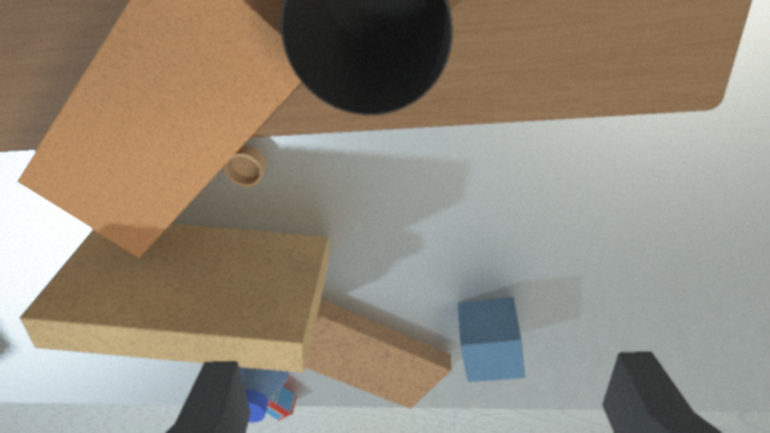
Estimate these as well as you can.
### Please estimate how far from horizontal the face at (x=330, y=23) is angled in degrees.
83

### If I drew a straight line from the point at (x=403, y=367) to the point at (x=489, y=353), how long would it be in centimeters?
12

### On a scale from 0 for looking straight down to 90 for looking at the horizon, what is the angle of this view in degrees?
37

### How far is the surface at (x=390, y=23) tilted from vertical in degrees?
90

